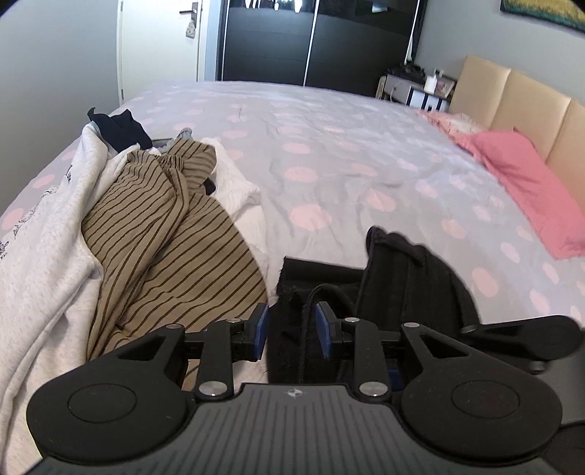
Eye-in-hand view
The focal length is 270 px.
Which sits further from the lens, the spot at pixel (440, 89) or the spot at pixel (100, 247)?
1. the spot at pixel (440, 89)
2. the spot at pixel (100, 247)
1. the spot at pixel (440, 89)

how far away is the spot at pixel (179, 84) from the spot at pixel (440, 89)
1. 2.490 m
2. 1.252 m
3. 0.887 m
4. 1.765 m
4. 1.765 m

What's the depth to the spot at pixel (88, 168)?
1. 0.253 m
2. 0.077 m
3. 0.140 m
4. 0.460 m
1. 0.253 m

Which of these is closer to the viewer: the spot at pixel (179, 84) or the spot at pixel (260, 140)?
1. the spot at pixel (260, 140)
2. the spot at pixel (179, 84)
1. the spot at pixel (260, 140)

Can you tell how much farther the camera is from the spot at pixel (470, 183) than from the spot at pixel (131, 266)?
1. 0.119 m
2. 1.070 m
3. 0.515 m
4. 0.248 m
3. 0.515 m

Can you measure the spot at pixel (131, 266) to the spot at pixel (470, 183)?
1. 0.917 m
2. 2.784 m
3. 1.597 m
1. 0.917 m

